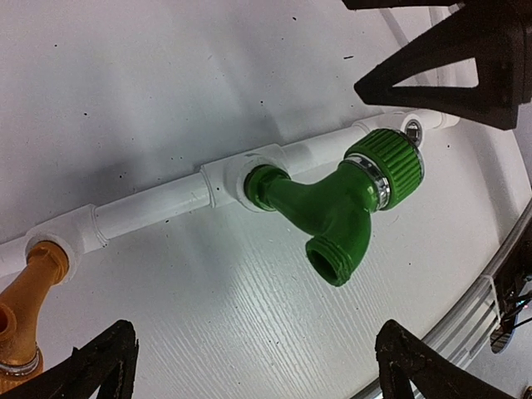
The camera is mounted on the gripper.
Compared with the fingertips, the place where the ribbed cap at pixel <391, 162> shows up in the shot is higher.
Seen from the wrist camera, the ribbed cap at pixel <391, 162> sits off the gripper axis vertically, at 49 mm up.
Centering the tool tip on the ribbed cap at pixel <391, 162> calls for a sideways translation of 60 mm to the right.
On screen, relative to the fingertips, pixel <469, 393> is lower.
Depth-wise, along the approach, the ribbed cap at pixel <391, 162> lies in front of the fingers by 52 mm.
